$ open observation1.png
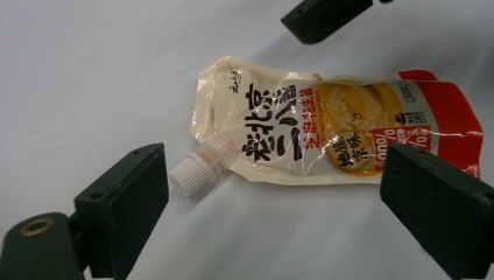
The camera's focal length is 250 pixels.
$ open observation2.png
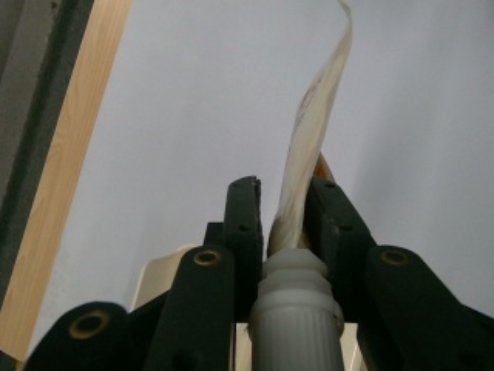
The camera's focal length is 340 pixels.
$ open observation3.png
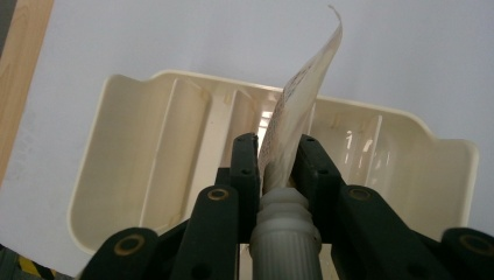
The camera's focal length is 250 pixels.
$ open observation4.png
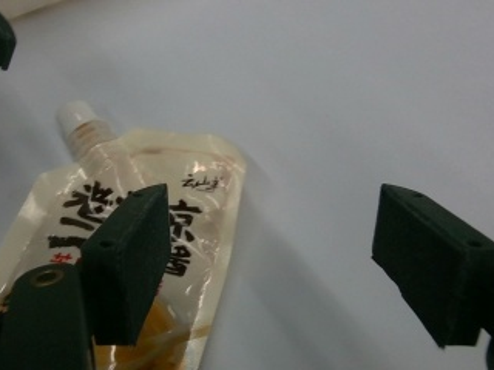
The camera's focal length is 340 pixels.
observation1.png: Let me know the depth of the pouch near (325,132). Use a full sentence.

The depth at the pouch near (325,132) is 14 cm.

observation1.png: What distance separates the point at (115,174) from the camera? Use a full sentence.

The depth at the point at (115,174) is 8 cm.

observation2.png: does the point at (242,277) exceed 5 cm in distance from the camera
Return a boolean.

True

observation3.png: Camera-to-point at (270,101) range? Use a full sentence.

The distance from the camera to the point at (270,101) is 21 cm.

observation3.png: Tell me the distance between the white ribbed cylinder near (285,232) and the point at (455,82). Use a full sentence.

The segment joining the white ribbed cylinder near (285,232) and the point at (455,82) has a length of 23 cm.

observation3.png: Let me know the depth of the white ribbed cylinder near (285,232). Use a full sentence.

The image puts the white ribbed cylinder near (285,232) at a depth of 7 cm.

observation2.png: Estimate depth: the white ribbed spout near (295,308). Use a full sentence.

The white ribbed spout near (295,308) has a depth from the camera of 7 cm.

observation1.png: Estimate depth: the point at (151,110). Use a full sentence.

From the lens, the point at (151,110) is about 17 cm away.

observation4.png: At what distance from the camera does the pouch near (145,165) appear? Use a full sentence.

The image puts the pouch near (145,165) at a depth of 16 cm.

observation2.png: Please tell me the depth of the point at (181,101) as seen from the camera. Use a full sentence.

By my estimate, the point at (181,101) is 40 cm from the camera.

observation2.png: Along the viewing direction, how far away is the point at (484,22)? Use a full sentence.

The image puts the point at (484,22) at a depth of 31 cm.

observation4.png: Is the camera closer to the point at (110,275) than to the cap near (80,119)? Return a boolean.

True

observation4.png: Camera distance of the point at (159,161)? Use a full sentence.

Along the camera's viewing axis, the point at (159,161) is 16 cm out.

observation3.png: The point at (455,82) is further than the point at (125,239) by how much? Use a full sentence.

Relative to the point at (125,239), the point at (455,82) is further back by 15 cm.

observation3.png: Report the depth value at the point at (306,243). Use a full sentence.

Seen from the camera, the point at (306,243) lies at a depth of 7 cm.

